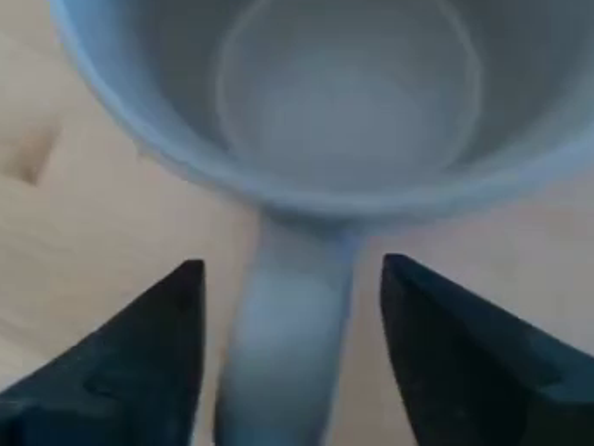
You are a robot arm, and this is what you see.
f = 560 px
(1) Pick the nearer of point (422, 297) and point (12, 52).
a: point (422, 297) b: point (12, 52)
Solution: a: point (422, 297)
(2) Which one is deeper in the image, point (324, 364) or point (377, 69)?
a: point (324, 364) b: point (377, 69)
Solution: b: point (377, 69)
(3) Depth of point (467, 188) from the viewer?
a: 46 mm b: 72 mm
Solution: b: 72 mm
